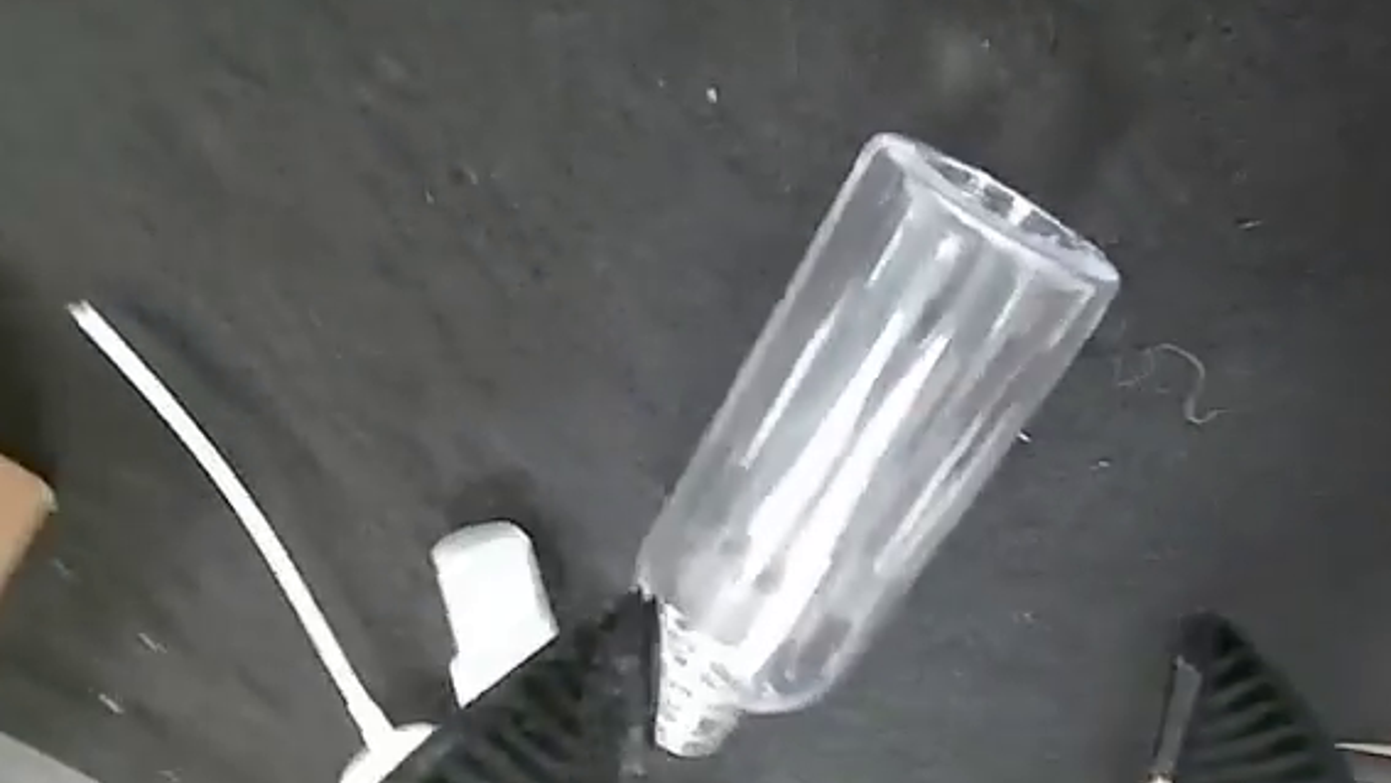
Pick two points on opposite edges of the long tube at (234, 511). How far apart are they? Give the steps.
True size ≈ 9.9 cm
Edges: (96, 309), (390, 739)
Apparent size = √((390 - 96)² + (739 - 309)²) = 521 px
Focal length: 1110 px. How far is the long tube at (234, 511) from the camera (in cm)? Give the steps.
Depth = focal length · true size / apparent size = 1110 · 9.9 / 521 = 21.1 cm
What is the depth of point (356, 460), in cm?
20.6
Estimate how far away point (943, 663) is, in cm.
22.4
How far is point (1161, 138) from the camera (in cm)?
17.2
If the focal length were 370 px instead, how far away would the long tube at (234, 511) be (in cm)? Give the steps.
Depth = focal length · true size / apparent size = 370 · 9.9 / 521 = 7.0 cm
